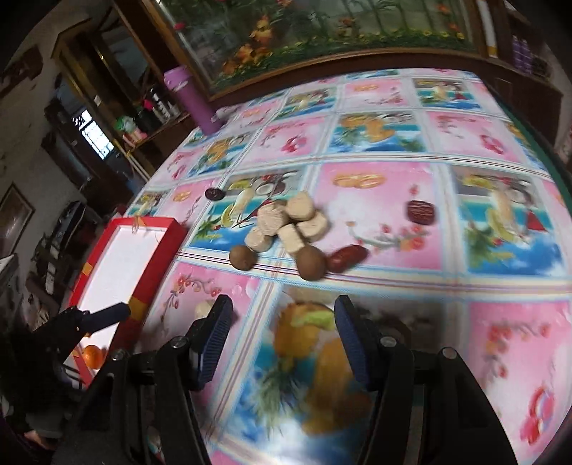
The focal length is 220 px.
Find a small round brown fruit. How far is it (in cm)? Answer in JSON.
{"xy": [310, 259], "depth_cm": 15.4}
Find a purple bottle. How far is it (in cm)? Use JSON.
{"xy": [177, 78], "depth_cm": 38.3}
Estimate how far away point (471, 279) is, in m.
0.113
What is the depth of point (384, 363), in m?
0.065
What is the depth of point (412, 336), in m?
0.113
